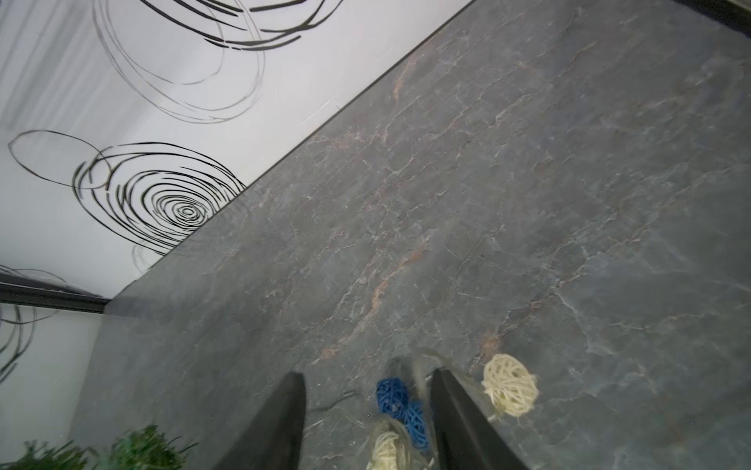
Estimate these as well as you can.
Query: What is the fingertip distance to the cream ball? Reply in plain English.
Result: Distance from the claw tips to the cream ball is estimated at 14.6 centimeters.
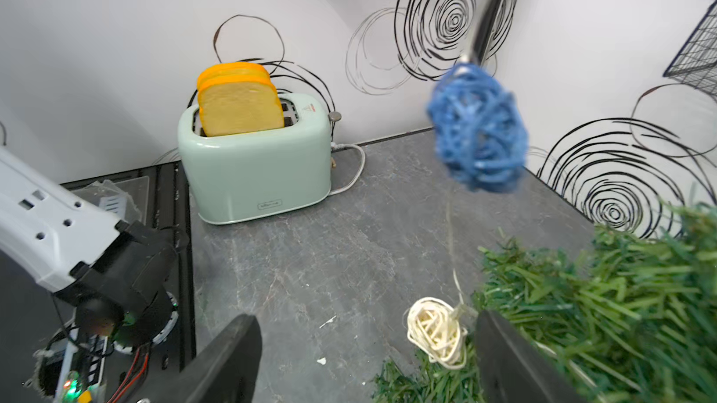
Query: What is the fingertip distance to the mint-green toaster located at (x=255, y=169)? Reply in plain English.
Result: Distance from the claw tips to the mint-green toaster located at (x=255, y=169) is estimated at 38.7 centimeters.
